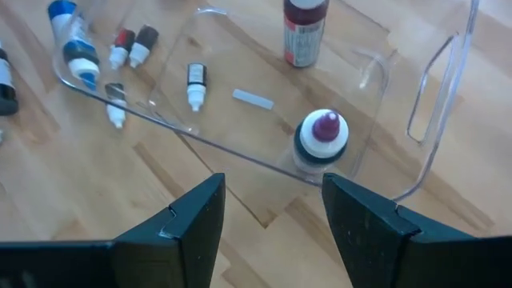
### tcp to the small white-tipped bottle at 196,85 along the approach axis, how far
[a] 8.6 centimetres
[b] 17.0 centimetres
b

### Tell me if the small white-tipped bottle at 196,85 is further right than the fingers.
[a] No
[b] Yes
a

